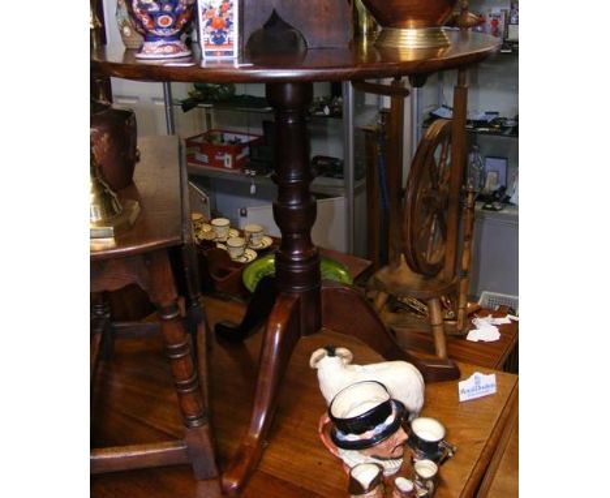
camera range to the small ceramic cup @ x=429, y=439: 1.7 m
the ceramic figurine @ x=378, y=372 range from camera: 1.8 m
longest side of the ceramic figurine @ x=378, y=372: 0.2 m
the figurine black hat @ x=364, y=415 or the red box @ x=220, y=149 nearer camera: the figurine black hat
